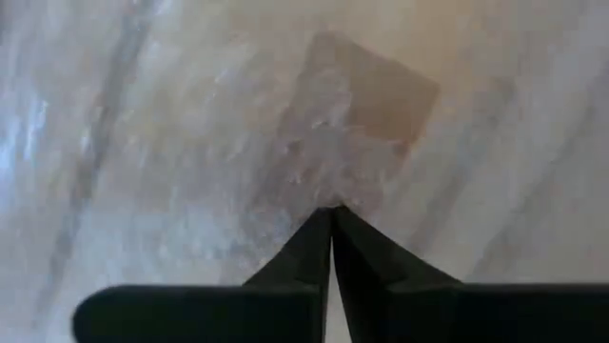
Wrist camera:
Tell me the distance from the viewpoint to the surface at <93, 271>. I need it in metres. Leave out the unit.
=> 0.099
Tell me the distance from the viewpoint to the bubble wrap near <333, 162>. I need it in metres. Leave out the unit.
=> 0.096
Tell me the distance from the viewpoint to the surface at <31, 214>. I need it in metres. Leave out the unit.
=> 0.092
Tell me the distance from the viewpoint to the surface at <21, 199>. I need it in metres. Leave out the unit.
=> 0.090
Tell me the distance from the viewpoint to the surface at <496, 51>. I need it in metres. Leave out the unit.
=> 0.091
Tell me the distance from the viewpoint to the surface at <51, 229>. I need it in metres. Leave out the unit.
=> 0.094
